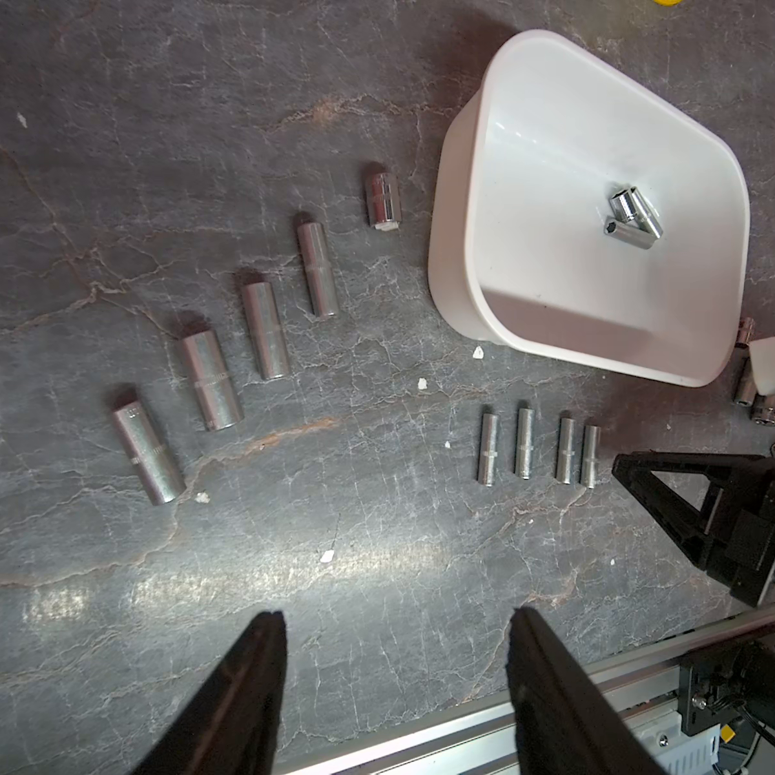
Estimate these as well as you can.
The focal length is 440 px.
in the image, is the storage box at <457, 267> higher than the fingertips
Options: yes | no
yes
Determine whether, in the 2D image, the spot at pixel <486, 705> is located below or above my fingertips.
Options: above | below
below
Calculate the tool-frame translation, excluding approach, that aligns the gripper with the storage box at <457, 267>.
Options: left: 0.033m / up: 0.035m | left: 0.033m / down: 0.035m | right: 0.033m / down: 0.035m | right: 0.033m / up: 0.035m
right: 0.033m / up: 0.035m
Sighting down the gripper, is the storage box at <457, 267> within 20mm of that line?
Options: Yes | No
No
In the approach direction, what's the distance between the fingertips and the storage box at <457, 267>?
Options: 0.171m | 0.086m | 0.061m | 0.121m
0.171m
